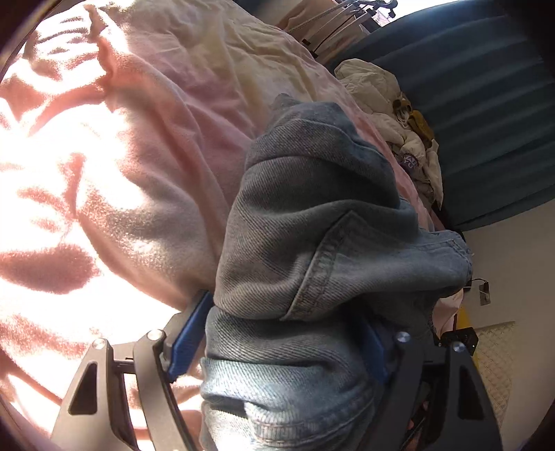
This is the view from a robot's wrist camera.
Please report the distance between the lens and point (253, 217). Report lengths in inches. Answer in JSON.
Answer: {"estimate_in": 3}
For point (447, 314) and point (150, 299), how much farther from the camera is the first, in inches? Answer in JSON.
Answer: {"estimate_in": 12}
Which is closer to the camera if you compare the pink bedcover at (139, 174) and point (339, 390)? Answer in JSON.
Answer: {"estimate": "point (339, 390)"}
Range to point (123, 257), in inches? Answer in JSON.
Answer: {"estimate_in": 4}
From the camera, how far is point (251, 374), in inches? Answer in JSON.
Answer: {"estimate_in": 3}
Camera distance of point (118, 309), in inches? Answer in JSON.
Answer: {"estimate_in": 3}
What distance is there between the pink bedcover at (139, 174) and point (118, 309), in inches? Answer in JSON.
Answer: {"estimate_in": 3}
